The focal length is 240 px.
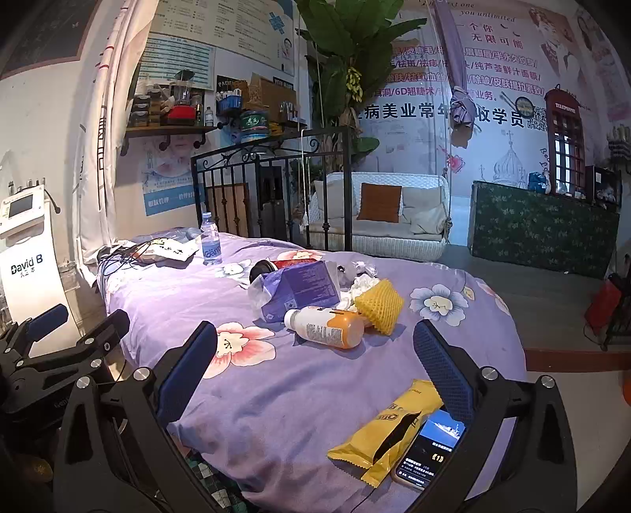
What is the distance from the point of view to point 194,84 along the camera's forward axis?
1.409 metres

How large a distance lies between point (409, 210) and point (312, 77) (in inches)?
81.60

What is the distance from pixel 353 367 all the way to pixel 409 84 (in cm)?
295.6

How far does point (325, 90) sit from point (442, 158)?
141.9 centimetres

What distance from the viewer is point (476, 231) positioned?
1.952m

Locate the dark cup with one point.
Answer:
[263, 272]

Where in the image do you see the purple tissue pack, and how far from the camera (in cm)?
(299,285), 45.1 cm

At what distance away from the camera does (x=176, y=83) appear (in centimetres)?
122.9

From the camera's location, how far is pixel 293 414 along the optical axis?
0.249 metres

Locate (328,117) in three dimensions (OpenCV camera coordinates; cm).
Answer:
(12.0, -139.1, 216.9)

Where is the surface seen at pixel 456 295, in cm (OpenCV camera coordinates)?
(30.9, 8.9, 46.9)

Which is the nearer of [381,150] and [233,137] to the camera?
[233,137]

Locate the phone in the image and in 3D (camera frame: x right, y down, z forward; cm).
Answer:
(429, 450), at (10.5, 18.1, 15.2)

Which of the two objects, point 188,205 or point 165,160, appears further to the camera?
point 188,205

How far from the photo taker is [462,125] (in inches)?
73.55

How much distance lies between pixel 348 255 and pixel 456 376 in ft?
2.212

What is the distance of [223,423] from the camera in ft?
0.764

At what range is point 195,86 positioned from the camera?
4.662ft

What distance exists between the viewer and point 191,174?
5.441 feet

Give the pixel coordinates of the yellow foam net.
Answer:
(380,306)

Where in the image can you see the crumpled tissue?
[364,283]
